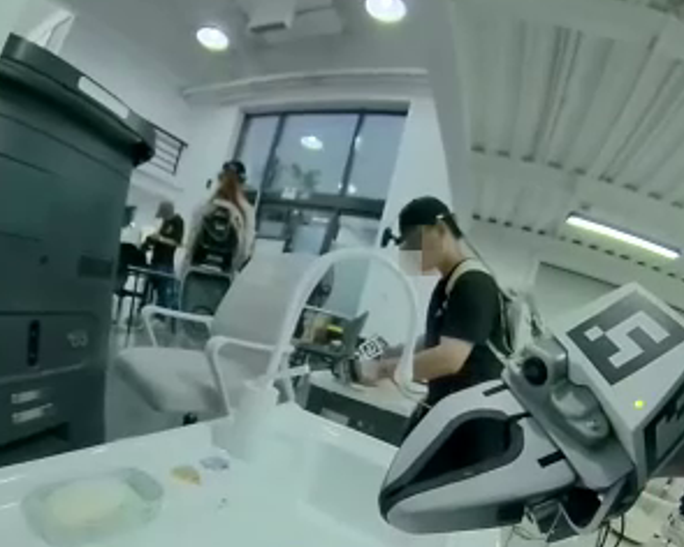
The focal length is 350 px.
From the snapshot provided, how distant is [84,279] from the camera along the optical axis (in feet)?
2.057

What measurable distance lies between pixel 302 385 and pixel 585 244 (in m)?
4.923

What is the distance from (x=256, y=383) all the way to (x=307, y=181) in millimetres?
6373

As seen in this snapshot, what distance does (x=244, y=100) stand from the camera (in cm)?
677.4

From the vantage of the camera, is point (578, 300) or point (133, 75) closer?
point (578, 300)

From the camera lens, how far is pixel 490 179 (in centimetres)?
369.1

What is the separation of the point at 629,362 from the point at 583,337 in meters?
0.033

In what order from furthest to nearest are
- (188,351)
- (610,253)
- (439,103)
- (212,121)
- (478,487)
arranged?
(212,121)
(610,253)
(439,103)
(188,351)
(478,487)

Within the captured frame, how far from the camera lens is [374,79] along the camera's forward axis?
222.92 inches

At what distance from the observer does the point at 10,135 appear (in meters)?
0.424

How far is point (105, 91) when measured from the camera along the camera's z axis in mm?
536

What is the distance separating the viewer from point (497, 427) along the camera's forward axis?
0.632 feet

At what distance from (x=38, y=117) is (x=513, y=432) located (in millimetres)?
755

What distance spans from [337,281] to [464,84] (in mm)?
3864

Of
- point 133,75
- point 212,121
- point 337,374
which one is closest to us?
point 337,374

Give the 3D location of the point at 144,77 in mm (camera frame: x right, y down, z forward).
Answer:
(-3440, -3815, 5829)

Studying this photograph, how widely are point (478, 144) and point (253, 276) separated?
9.528 ft

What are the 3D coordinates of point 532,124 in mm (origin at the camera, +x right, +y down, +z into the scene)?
(1532, -1273, 2765)

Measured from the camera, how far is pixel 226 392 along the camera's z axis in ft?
2.826

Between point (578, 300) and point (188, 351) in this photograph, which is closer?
point (188, 351)

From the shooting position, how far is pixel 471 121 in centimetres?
302.8

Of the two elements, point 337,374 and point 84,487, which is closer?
point 84,487

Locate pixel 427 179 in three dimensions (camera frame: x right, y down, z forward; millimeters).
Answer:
(1295, -1448, 5458)
